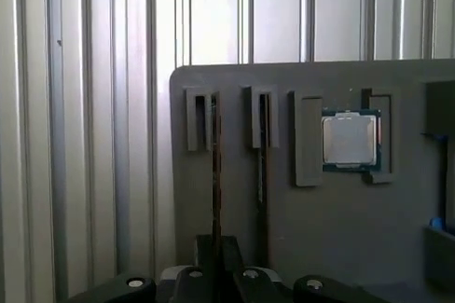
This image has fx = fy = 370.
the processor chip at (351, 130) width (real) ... 3 cm
